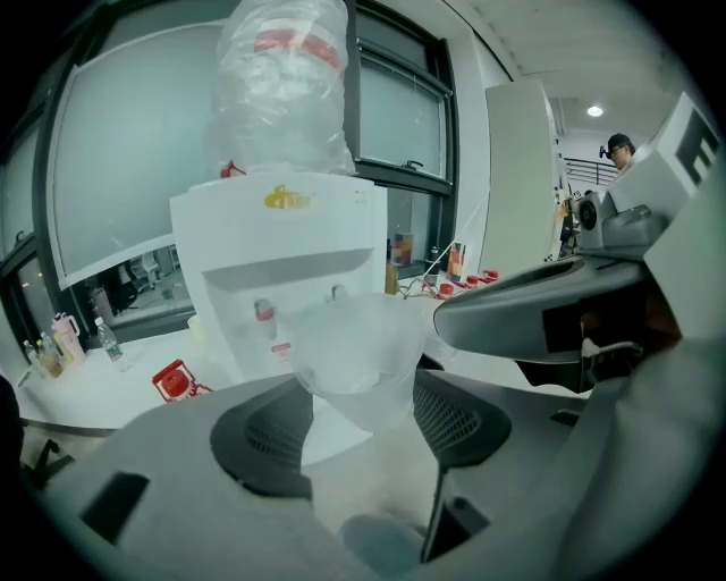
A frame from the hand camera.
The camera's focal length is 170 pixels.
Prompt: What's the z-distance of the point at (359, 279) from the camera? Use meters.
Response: 0.305m, roughly.

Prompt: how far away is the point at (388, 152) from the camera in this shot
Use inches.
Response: I'd say 32.7in.

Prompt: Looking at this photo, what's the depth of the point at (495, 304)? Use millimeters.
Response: It's 64mm away.

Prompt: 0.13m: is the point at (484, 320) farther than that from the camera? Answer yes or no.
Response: no

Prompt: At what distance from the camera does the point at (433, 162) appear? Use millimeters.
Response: Maybe 1030mm.

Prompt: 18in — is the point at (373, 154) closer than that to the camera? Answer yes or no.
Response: no

